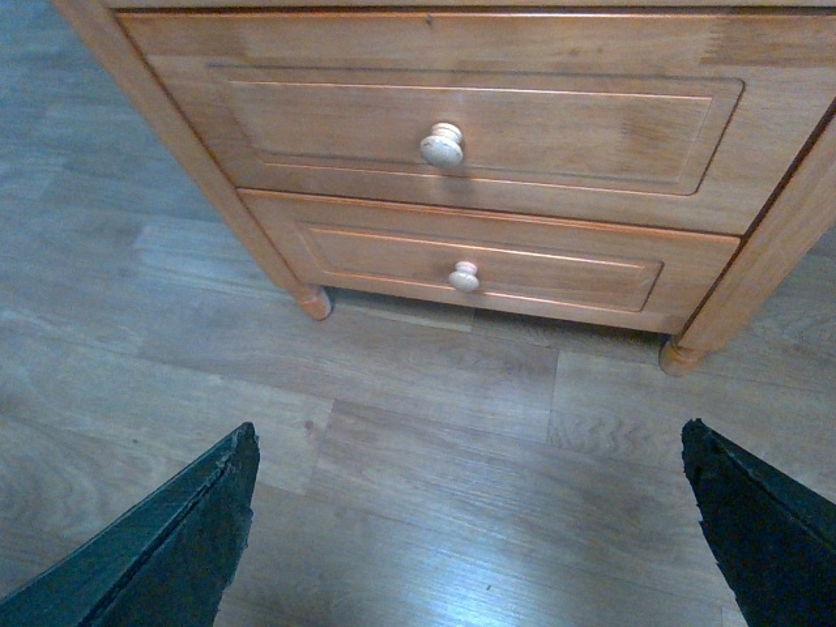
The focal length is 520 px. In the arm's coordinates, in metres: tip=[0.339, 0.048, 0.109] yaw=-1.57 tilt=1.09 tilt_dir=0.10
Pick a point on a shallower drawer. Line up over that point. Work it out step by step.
Shallower drawer: pixel (483, 261)
Going straight down, the gripper lands at: (510, 599)
Error right in the picture: about 0.002 m
Error up in the picture: about 0.229 m
Picture right, in the arm's axes = (cos(yaw), sin(yaw)) = (cos(-1.57), sin(-1.57)) = (0.001, -1.000)
Picture up, in the arm's axes = (-sin(yaw), cos(yaw)) = (1.000, 0.001)
Move = error right * picture right + error up * picture up = 0.002 * (0.001, -1.000) + 0.229 * (1.000, 0.001) = (0.229, -0.002) m
Goal = tip + move = (0.339, 0.048) + (0.229, -0.002) = (0.568, 0.046) m
Distance to move = sqrt(0.229^2 + (-0.002)^2) = 0.229 m
Already lined up (within 0.02 m)? 0.229 >= 0.02, so no
